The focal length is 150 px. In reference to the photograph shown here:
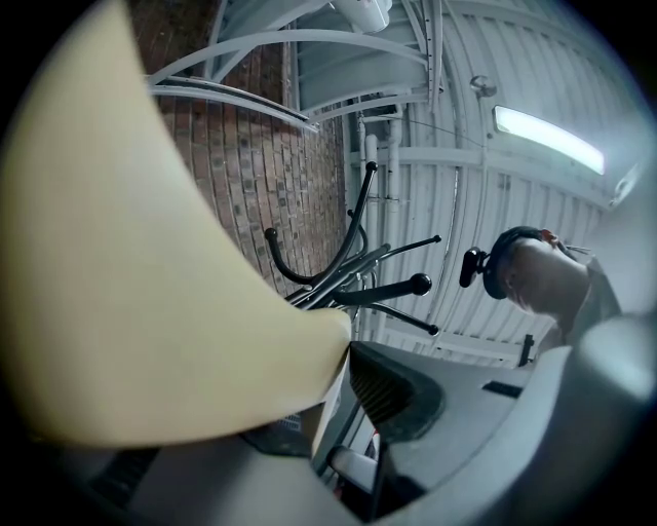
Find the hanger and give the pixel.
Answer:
(374, 295)

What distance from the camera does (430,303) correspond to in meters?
1.647

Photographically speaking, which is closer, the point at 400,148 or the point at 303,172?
the point at 303,172

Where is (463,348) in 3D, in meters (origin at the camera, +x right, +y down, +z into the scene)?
(1.607, 1.015, 1.397)

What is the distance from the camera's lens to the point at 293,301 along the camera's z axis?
0.166 metres

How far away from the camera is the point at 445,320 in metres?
1.592

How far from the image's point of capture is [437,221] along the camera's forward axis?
130.2 centimetres

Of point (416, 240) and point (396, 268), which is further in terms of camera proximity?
point (396, 268)

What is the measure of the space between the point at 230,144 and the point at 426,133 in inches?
62.27

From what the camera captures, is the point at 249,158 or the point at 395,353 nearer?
the point at 395,353

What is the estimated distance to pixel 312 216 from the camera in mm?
952

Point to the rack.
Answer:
[349,272]

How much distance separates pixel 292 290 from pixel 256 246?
35.7cm

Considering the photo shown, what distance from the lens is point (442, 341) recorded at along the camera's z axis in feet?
5.013

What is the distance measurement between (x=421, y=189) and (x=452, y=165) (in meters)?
0.369

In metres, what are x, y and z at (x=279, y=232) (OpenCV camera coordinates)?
(-0.252, -0.161, 0.741)

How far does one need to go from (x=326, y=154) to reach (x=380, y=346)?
120.2 cm

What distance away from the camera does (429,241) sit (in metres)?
0.377

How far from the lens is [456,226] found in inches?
48.00
